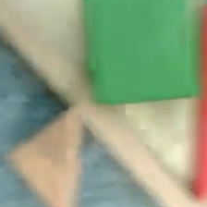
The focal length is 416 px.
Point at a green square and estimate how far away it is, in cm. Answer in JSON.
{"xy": [140, 44], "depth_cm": 13.6}
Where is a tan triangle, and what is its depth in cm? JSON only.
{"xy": [51, 164], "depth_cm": 15.3}
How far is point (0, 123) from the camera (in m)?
0.15
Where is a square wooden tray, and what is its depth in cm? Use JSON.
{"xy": [22, 29], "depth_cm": 13.7}
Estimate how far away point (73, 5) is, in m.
0.14
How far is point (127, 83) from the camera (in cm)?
13.9
